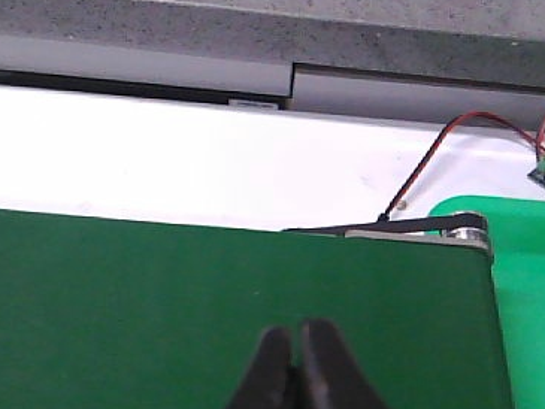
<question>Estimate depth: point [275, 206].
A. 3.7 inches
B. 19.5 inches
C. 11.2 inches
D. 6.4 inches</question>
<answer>B</answer>
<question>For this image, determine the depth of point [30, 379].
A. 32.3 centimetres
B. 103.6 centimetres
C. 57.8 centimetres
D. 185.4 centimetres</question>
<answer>A</answer>
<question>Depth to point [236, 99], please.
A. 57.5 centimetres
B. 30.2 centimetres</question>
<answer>A</answer>
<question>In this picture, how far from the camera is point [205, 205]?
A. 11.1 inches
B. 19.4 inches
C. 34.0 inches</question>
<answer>B</answer>
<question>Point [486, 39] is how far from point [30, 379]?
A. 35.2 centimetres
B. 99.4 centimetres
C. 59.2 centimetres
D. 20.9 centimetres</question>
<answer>A</answer>
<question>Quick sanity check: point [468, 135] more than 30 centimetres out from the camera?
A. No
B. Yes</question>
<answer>B</answer>
